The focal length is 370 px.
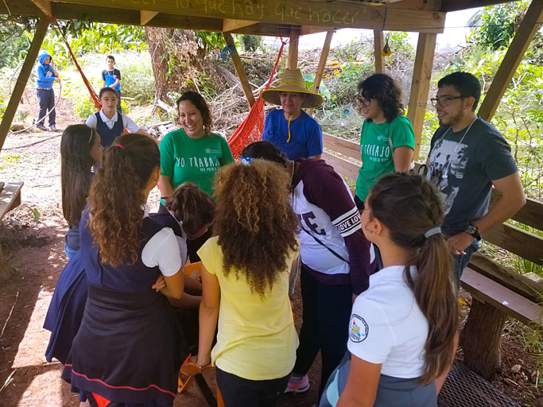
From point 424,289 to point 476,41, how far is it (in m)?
8.18

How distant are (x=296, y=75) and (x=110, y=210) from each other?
1876 millimetres

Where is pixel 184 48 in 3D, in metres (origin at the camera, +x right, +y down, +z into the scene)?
(-1.71, -3.06, 7.20)

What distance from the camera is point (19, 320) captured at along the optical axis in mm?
2482

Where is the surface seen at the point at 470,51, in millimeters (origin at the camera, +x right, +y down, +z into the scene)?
(3751, -2862, 6895)

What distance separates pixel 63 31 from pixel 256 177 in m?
2.54

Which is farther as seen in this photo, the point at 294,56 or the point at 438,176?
the point at 294,56

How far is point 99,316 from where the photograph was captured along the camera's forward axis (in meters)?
1.18

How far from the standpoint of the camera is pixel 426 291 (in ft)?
2.86

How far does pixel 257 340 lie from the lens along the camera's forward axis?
3.69 feet

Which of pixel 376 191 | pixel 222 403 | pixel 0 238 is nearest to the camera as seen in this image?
pixel 376 191

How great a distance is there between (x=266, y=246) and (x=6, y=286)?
2.77 metres

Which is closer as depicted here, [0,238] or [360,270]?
[360,270]

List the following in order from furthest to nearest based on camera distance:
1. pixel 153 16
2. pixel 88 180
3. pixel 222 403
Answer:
pixel 153 16
pixel 88 180
pixel 222 403

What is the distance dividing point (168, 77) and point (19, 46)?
21.5ft

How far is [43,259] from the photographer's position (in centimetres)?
330

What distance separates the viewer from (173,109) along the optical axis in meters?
7.35

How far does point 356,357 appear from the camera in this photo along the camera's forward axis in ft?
2.85

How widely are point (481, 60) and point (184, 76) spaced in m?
5.42

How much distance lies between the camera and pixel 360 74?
8172 millimetres

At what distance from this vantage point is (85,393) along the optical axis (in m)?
1.34

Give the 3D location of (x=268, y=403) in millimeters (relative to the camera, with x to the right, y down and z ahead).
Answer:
(-8, 674, 1229)

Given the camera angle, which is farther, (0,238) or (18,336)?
(0,238)
